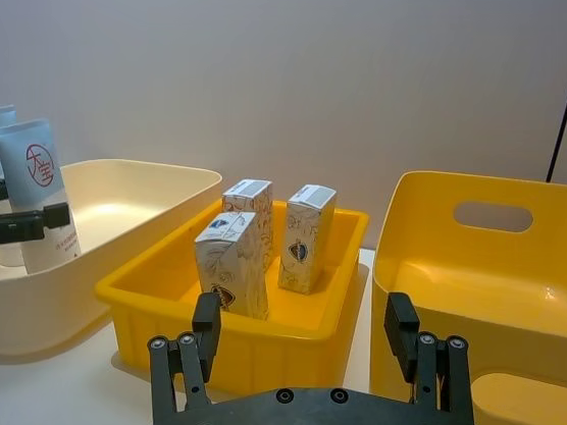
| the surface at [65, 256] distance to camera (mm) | 378 |
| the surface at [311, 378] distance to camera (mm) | 259 |
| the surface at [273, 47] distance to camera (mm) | 493 |
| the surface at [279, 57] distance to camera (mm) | 495 |
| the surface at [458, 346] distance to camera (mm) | 143 |
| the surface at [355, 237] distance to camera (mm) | 390 |
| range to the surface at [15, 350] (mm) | 310 |
